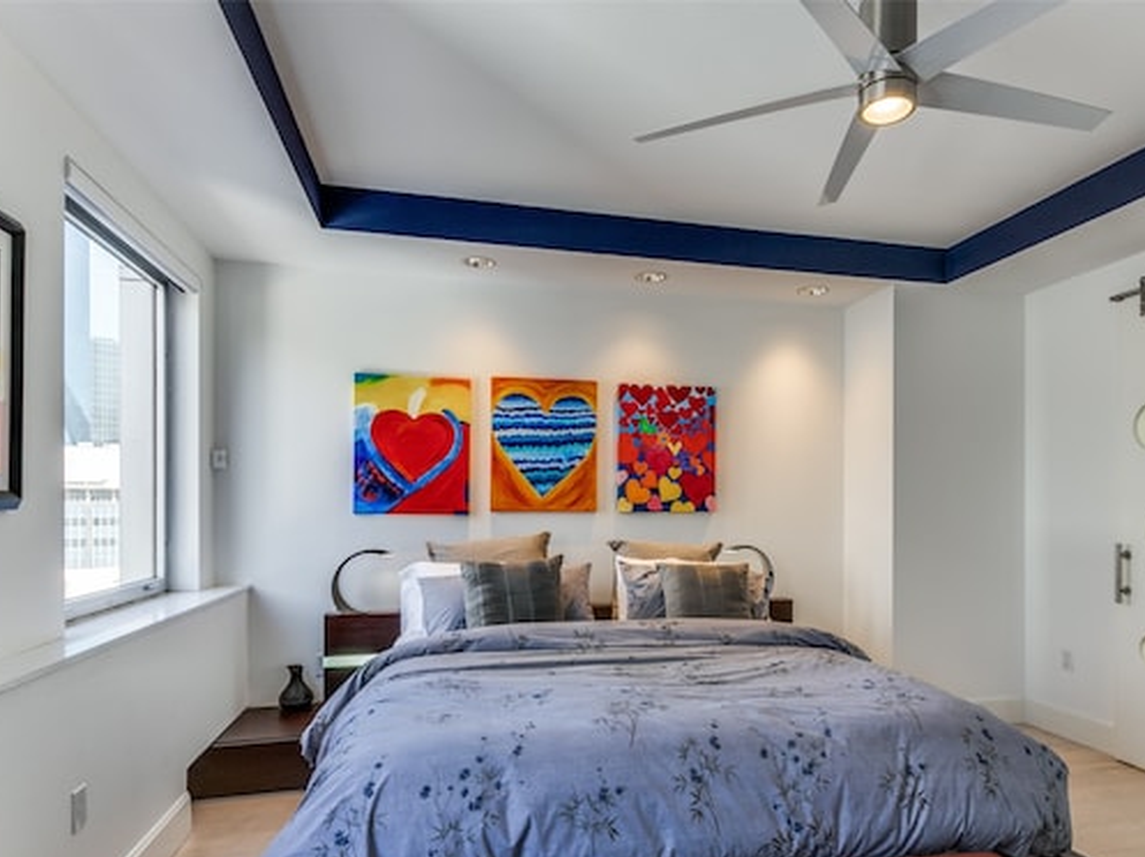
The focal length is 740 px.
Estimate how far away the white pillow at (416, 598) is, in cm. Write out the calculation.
Opposite edges: (427, 559), (427, 636)
Actual size: about 33.6 cm
Size in pixels = 636 - 559 = 77 px
Depth = focal length * actual size / size in pixels = 740 * 33.6 / 77 = 322.9 cm
